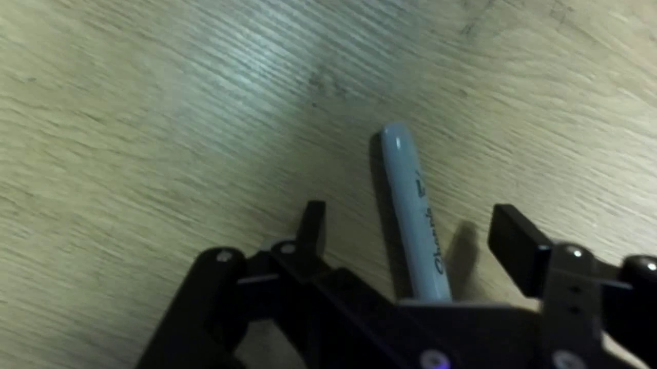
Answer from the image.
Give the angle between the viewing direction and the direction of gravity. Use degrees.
11 deg.
